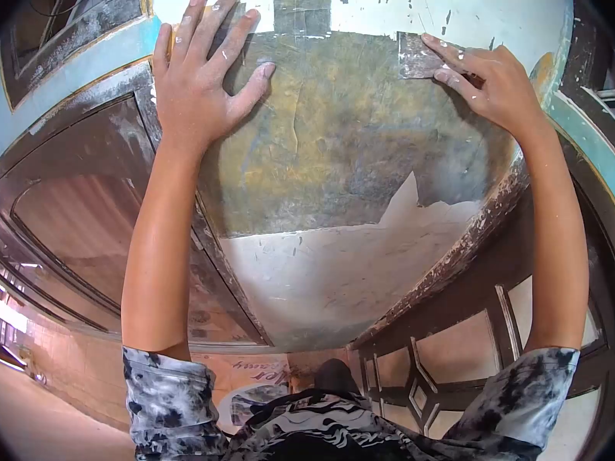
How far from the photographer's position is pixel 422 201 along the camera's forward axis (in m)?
0.407

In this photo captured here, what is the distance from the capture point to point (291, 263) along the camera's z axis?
21.11 inches

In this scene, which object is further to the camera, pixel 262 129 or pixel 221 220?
pixel 221 220

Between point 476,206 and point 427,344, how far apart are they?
0.674 metres

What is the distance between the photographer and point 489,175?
1.170ft

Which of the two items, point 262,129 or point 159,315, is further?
point 262,129

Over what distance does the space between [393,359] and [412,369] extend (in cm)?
23.5

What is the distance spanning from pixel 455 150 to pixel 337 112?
20.8 cm

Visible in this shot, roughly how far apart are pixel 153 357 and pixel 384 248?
1.628 feet

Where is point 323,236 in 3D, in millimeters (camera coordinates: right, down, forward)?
(31, 13, 464)

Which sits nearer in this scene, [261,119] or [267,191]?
[261,119]

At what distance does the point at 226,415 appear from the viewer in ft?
4.774

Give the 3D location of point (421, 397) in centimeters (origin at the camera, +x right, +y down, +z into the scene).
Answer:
(52.4, 75.9, 78.3)

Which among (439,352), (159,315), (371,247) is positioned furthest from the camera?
(439,352)

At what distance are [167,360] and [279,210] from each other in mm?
284

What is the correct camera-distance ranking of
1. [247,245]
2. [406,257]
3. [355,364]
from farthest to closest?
[355,364] > [406,257] > [247,245]

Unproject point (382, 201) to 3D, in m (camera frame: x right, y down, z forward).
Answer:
(0.131, -0.050, 0.396)

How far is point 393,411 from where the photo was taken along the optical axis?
1.002 meters

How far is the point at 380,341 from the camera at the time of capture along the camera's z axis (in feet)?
4.535

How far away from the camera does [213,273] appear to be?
56.5 centimetres

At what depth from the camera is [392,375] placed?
109.0 centimetres

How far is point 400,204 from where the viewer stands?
0.410m

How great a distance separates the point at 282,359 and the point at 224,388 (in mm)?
594
